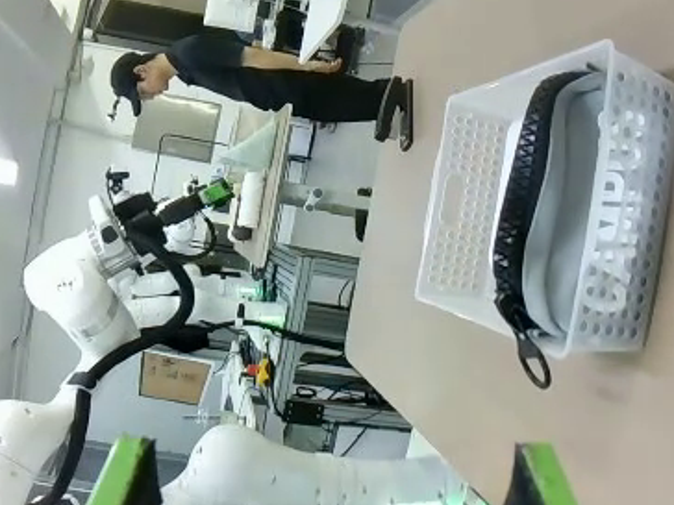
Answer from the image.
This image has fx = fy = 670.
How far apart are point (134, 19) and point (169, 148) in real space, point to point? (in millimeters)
1291 millimeters
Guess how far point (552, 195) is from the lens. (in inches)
About 17.7 inches.
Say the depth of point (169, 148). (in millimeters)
Estimated at 5346 millimeters.
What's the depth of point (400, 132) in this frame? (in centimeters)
Around 103.9 centimeters.
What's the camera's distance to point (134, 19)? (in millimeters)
Roughly 5493 millimeters from the viewpoint.
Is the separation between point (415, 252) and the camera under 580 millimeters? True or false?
False
